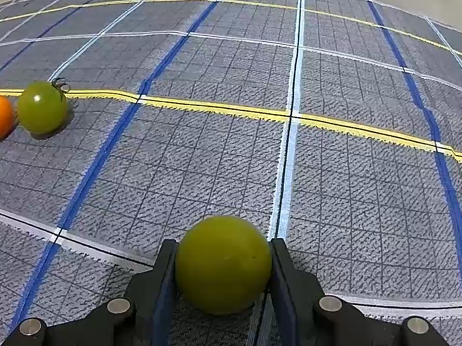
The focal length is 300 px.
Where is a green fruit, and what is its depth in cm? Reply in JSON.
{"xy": [224, 259], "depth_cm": 9.3}
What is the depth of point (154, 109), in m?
0.19
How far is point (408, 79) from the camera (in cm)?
22.0
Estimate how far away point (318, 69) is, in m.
0.22
